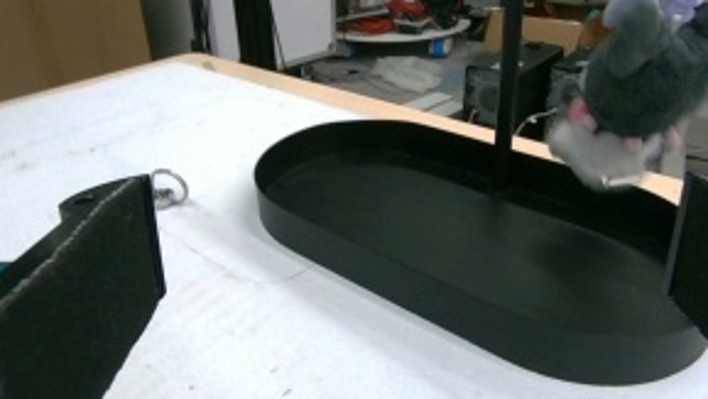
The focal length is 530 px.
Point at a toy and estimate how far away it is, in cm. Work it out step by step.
Location: (652, 67)
Opposite edges: (611, 35), (705, 93)
Span in the image = √((705 - 611)² + (93 - 35)²) = 110 px
True span ≈ 5.7 cm
Distance from the camera = focal length × true span / span in the image = 530 × 5.7 / 110 = 27.5 cm
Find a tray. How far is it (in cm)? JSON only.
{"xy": [525, 263], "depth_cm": 31.6}
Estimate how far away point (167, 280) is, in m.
0.314
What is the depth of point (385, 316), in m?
0.281
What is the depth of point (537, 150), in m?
0.474
